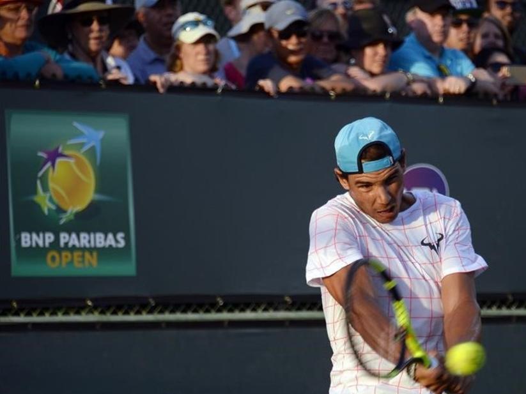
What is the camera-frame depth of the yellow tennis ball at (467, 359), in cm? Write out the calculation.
Edge pixels: (444, 358), (485, 358)
Physical span across the view ~ 13.1 cm
Apparent span = 485 - 444 = 41 px
Focal length ~ 2410 px
Distance from the camera = focal length * physical span / apparent span = 2410 * 13.1 / 41 = 770.0 cm
